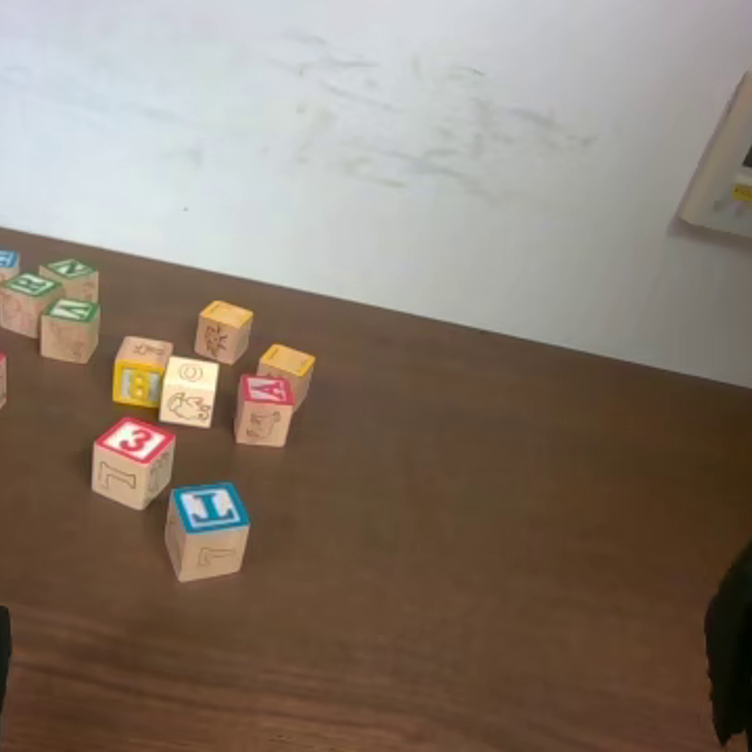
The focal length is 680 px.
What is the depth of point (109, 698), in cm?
25.4
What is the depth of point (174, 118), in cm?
55.3
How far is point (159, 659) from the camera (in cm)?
27.3
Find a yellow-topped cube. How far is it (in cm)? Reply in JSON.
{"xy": [285, 366], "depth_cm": 43.8}
